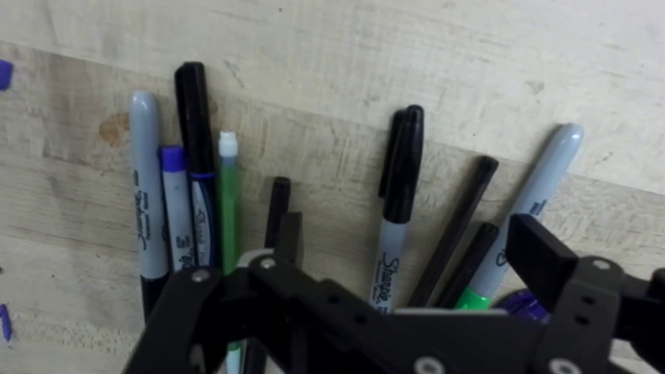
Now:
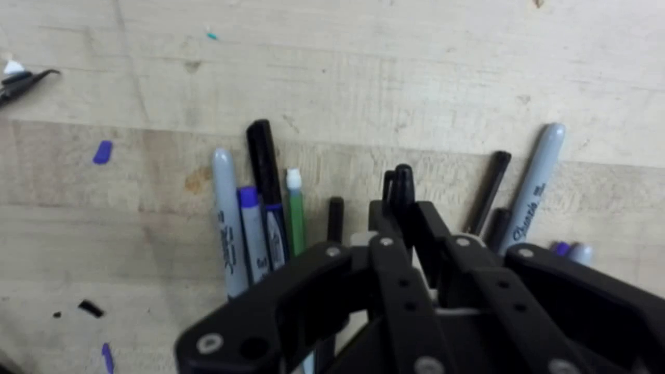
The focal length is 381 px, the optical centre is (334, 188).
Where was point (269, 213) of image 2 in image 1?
[194, 183]
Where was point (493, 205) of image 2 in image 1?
[474, 218]
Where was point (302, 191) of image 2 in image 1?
[241, 163]
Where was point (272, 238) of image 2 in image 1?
[197, 215]
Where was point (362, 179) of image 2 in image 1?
[318, 159]
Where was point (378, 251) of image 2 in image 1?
on the gripper
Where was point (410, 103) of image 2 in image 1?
[387, 70]
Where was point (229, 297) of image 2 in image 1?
[143, 279]
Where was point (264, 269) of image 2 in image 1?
[185, 250]
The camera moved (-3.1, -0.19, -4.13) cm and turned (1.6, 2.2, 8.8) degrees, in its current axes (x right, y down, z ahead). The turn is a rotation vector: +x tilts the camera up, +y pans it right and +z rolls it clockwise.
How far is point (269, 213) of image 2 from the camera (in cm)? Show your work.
Same point in image 1: (194, 183)
Lens distortion: small
With the camera's turn undone = (194, 183) rotated by (-1.6, -2.2, -8.8) degrees = (179, 217)
Shift in x = 179 - 269 = -90 px
Pixels from centre = 179 - 334 = -155 px
Depth = (focal length * move right - pixels from centre * move ahead) / shift = (381 * (-3.1) - (-155) * (-4.13)) / (-90) = (-1181.1 - 640.15) / (-90) = -1821.25 / (-90) = 20.2 cm
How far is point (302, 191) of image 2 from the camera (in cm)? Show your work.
Same point in image 1: (241, 163)
Lens distortion: small
With the camera's turn undone = (241, 163) rotated by (-1.6, -2.2, -8.8) degrees = (224, 189)
Shift in x = 224 - 302 = -78 px
Pixels from centre = 224 - 334 = -110 px
Depth = (focal length * move right - pixels from centre * move ahead) / shift = (381 * (-3.1) - (-110) * (-4.13)) / (-78) = (-1181.1 - 454.3) / (-78) = -1635.4 / (-78) = 21.0 cm
